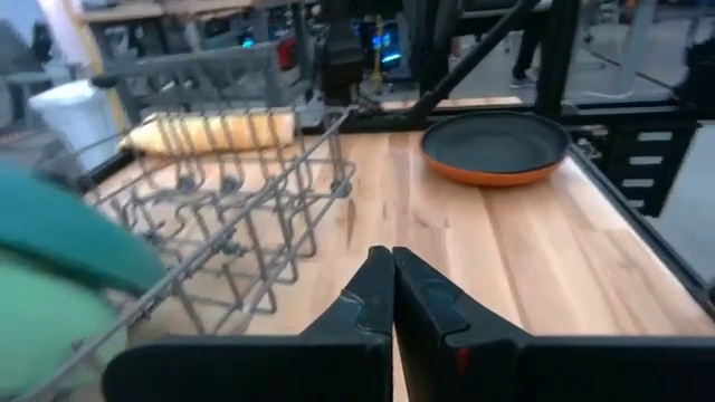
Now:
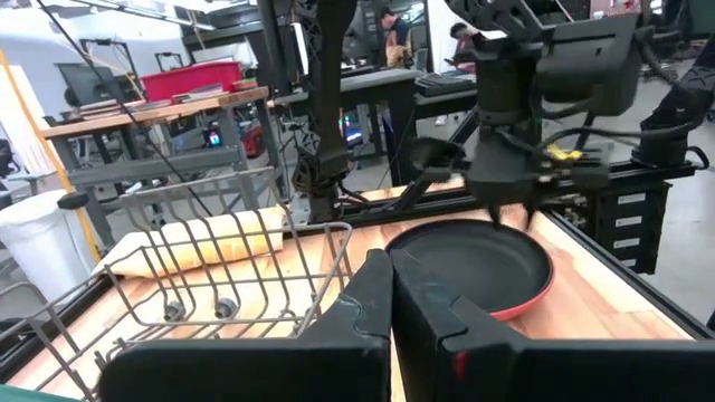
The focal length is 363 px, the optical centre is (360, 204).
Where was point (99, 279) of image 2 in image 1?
[122, 152]
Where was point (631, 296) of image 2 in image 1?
[616, 220]
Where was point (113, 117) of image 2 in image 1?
[145, 6]
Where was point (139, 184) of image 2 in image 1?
[172, 84]
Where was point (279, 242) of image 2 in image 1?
[290, 137]
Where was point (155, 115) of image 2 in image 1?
[188, 8]
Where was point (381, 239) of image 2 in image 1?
[387, 144]
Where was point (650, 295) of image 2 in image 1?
[633, 217]
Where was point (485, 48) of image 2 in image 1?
out of view
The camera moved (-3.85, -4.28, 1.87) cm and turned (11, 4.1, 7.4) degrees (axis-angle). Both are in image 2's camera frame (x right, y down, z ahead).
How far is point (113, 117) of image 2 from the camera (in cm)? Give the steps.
Match in image 1: (145, 6)
Lens distortion: small
Without the rotation = (145, 6) rotated by (-11, -4.1, -7.4) degrees = (107, 111)
Disparity in x = 107 - 113 = -6 px, too small to triangulate
Depth: about 212.0 cm
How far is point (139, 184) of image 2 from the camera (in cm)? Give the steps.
Match in image 1: (172, 84)
Lens distortion: small
Without the rotation = (172, 84) rotated by (-11, -4.1, -7.4) degrees = (136, 181)
Disparity in x = 136 - 139 = -3 px, too small to triangulate
Depth: about 268.3 cm
